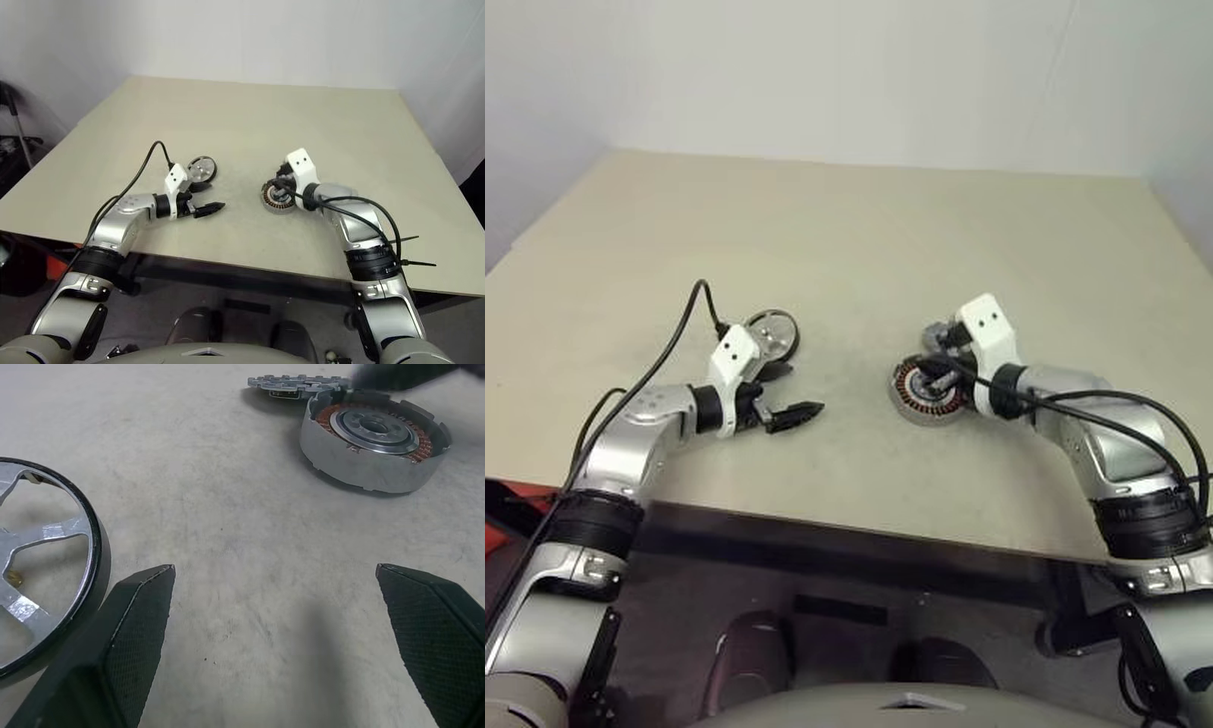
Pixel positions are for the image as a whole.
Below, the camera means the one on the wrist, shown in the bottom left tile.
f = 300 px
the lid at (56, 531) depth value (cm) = 9.2
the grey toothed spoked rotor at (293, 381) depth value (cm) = 20.5
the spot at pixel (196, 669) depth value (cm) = 9.2
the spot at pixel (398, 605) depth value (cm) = 8.7
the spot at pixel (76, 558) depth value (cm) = 11.5
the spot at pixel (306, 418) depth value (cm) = 16.0
